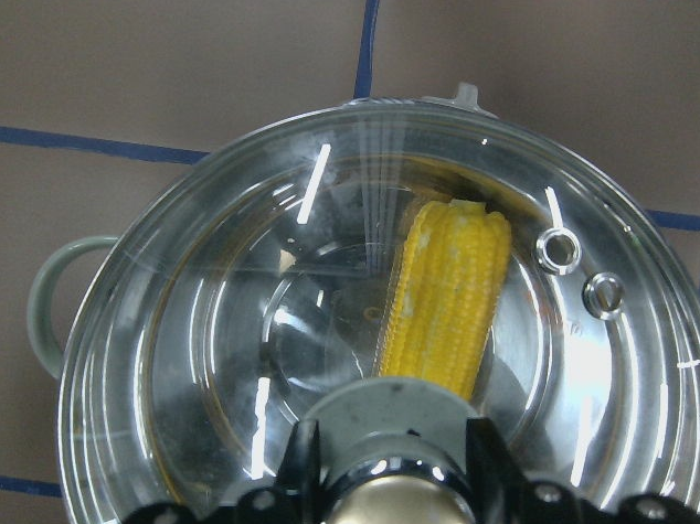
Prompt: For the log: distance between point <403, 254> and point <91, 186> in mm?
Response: About 210 millimeters.

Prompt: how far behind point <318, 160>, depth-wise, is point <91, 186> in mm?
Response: About 114 millimeters.

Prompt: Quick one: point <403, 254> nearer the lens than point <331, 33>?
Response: Yes.

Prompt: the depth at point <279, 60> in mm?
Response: About 317 millimeters.

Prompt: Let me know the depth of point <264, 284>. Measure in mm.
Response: About 279 millimeters.

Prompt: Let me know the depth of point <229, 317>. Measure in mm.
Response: About 270 millimeters.

